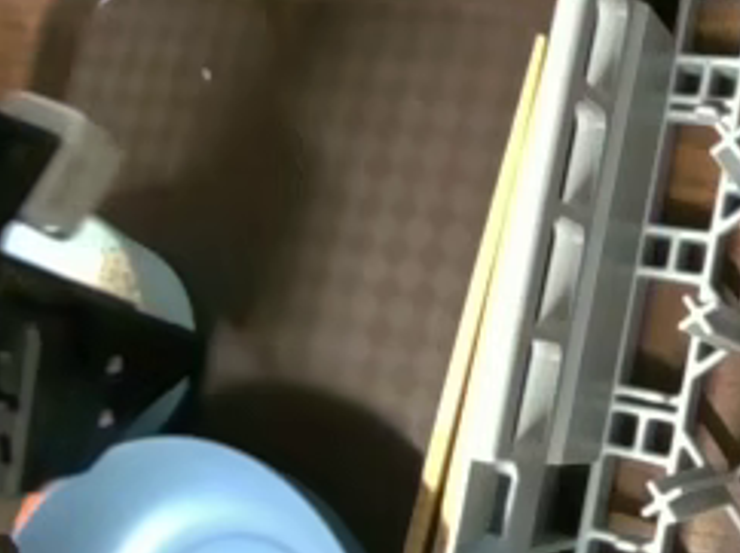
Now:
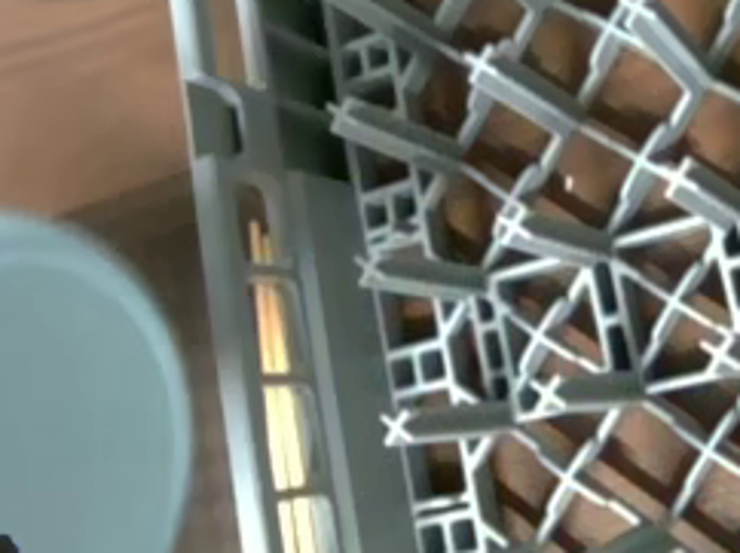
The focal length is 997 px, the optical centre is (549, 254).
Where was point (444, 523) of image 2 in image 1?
[642, 417]
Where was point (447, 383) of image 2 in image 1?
[700, 281]
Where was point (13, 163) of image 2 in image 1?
out of view
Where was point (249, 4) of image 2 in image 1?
out of view
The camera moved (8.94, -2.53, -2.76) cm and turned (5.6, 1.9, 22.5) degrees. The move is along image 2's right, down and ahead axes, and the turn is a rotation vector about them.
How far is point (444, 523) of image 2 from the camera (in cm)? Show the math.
Same point in image 1: (642, 417)
Lens distortion: small
With the camera's turn undone = (642, 417) rotated by (-5.6, -1.9, -22.5) degrees = (686, 473)
Disparity in x = 686 - 444 = 242 px
Pixels from centre = 686 - 549 = 137 px
Depth = (focal length * move right - pixels from centre * move ahead) / disparity = (997 * 8.94 - 137 * (-2.76)) / 242 = (8913.18 - (-378.12)) / 242 = 9291.3 / 242 = 38.4 cm
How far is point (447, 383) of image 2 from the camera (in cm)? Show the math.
Same point in image 1: (700, 281)
Lens distortion: small
With the camera's turn undone = (700, 281) rotated by (-5.6, -1.9, -22.5) degrees = (685, 323)
Disparity in x = 685 - 447 = 238 px
Pixels from centre = 685 - 549 = 136 px
Depth = (focal length * move right - pixels from centre * move ahead) / disparity = (997 * 8.94 - 136 * (-2.76)) / 238 = (8913.18 - (-375.36)) / 238 = 9288.54 / 238 = 39.0 cm
